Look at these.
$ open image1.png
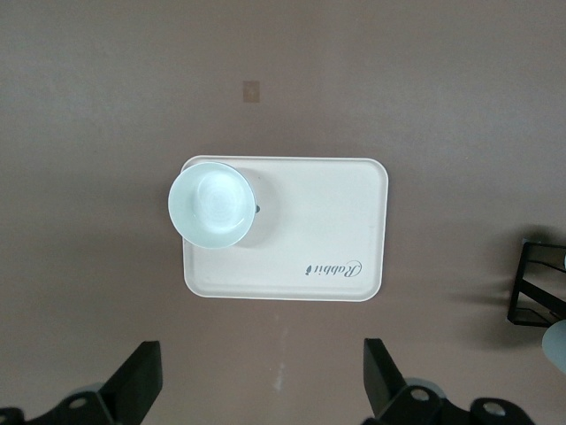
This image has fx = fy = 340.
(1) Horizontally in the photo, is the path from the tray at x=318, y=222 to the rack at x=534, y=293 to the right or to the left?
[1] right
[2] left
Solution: 1
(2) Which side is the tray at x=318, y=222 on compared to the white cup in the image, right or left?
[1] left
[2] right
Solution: 2
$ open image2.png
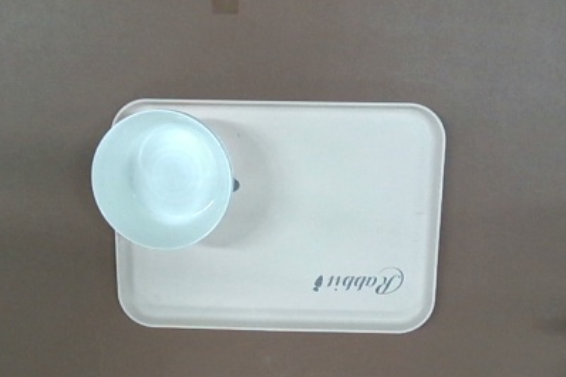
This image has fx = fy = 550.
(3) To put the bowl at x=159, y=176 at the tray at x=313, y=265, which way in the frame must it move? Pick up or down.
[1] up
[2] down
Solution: 2
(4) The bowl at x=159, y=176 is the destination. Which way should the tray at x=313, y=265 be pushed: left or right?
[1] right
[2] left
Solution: 2
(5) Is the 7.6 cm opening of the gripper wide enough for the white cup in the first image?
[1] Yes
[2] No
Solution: 2
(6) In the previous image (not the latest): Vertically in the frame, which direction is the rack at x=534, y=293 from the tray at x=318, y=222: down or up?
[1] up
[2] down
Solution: 2
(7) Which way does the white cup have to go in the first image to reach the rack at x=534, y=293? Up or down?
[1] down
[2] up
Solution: 1
